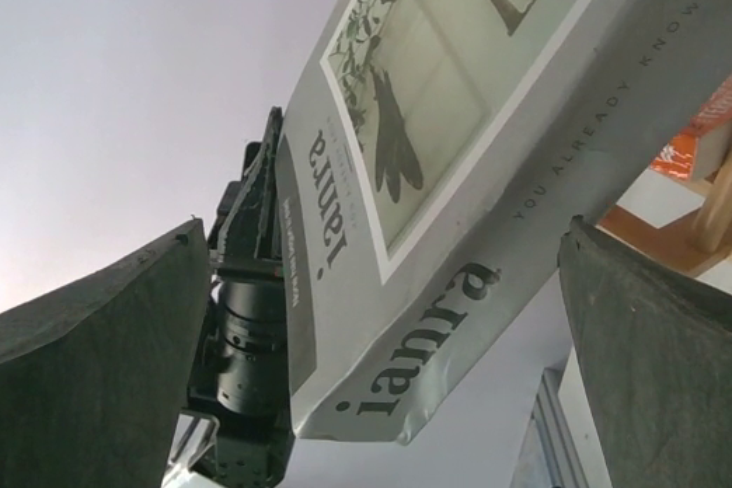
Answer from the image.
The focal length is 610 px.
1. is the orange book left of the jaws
No
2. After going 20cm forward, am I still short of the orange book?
No
